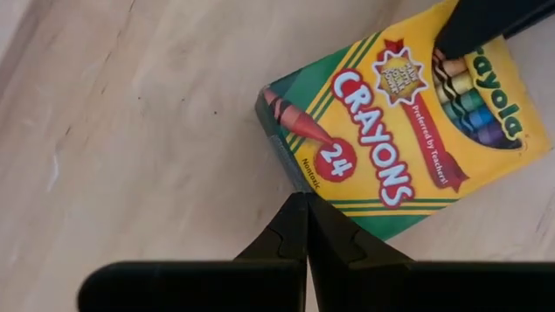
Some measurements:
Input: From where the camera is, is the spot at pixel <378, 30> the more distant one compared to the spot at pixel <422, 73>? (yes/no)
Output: Yes.
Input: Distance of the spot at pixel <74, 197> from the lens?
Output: 0.119 m.
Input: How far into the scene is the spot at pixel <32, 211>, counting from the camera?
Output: 0.117 m.
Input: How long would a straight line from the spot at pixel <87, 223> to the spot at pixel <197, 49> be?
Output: 0.089 m.
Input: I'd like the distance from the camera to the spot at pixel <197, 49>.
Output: 0.125 m.
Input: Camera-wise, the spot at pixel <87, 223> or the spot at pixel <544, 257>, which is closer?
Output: The spot at pixel <87, 223>.
